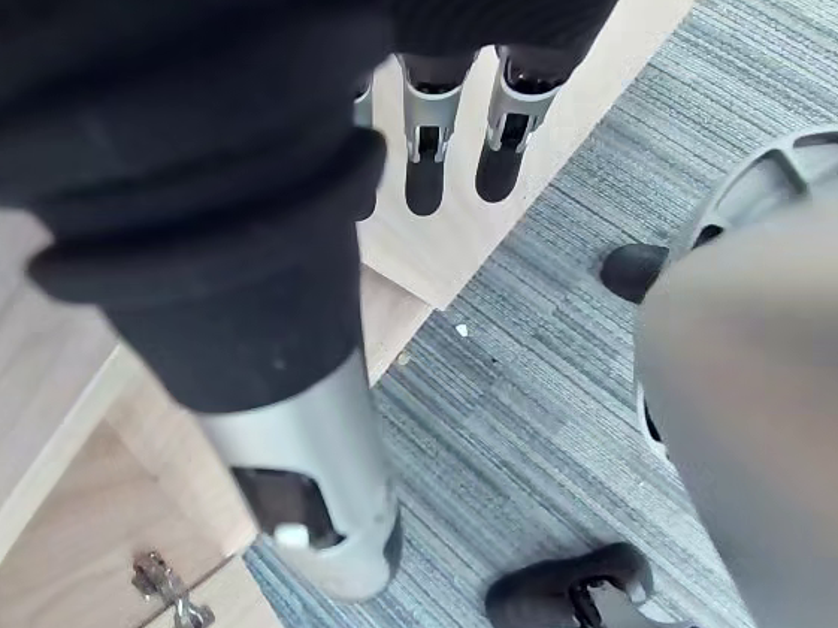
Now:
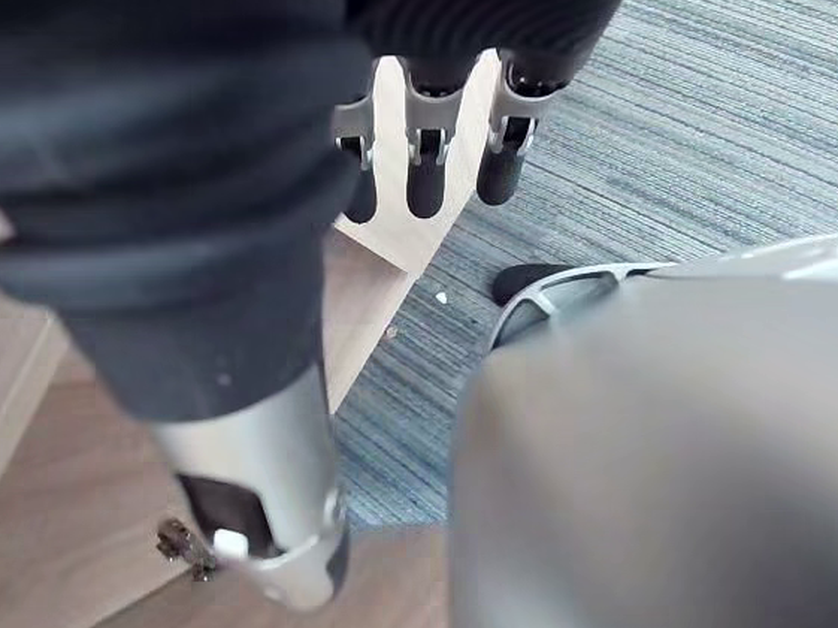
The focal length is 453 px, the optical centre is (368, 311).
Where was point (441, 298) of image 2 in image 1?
[461, 330]
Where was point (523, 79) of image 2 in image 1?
on the gripper
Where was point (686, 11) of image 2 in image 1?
[758, 63]
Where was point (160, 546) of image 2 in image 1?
[135, 581]
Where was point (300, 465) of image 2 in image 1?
on the gripper
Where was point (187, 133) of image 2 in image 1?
on the gripper
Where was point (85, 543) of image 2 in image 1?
[54, 579]
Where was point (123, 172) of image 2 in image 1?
on the gripper
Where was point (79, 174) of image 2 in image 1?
on the gripper
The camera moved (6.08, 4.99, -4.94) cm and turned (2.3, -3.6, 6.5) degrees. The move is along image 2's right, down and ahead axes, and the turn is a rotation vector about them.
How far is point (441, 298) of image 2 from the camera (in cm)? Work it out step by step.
In image 1: (461, 330)
Lens distortion: small
Corrected for the turn = (461, 330) rotated by (-2.3, 3.6, -6.5) degrees = (494, 336)
Parallax in x = 494 - 441 = 53 px
Pixels from centre = 494 - 368 = 126 px
Depth = (focal length · move right - pixels from centre · move ahead) / parallax = (453 · 6.08 - 126 · (-4.94)) / 53 = (2754.24 - (-622.44)) / 53 = 3376.68 / 53 = 63.7 cm
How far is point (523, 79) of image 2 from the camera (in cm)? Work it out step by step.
In image 1: it moves with the camera, so can't triangulate
Estimated depth ≈ 13.3 cm
